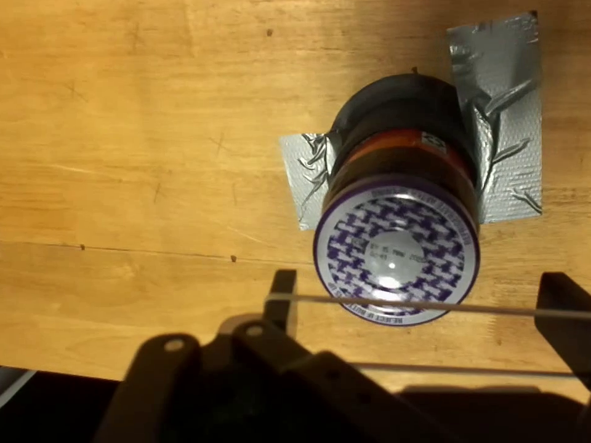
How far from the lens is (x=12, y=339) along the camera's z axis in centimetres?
47.9

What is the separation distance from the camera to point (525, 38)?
0.825ft

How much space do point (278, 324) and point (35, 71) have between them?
31.4 cm

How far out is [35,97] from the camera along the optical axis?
1.156 feet

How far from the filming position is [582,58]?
0.815ft

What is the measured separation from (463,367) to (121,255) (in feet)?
0.987

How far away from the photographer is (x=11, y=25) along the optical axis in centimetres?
33.2

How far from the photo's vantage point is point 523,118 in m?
0.269

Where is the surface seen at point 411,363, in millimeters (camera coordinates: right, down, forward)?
(97, 119, 370)

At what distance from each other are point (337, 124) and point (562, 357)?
0.666 ft

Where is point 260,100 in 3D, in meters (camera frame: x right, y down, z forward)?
(-0.023, -0.082, 0.309)

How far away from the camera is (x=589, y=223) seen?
28.5 cm

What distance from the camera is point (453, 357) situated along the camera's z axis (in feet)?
1.174

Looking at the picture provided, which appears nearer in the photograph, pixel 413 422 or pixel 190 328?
pixel 413 422

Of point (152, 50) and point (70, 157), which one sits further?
point (70, 157)

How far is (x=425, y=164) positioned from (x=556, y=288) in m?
0.068

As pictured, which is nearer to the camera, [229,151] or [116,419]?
[116,419]
